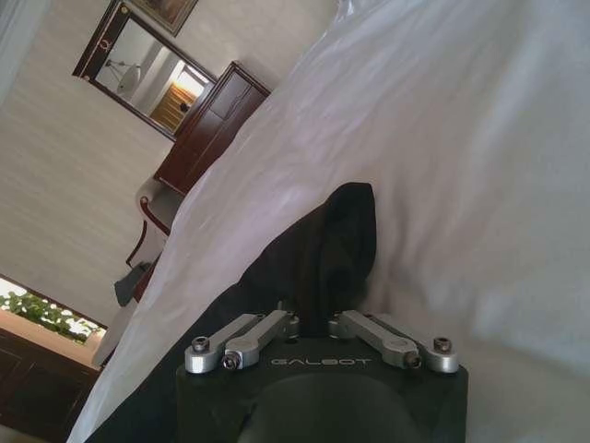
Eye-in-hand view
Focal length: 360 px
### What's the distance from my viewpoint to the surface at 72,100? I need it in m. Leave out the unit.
3.156

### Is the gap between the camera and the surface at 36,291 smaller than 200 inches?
yes

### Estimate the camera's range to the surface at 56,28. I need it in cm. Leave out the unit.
292.7

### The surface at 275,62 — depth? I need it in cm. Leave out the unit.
315.3

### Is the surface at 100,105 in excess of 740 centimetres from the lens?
no

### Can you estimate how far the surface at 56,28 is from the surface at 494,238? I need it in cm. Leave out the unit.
378.1

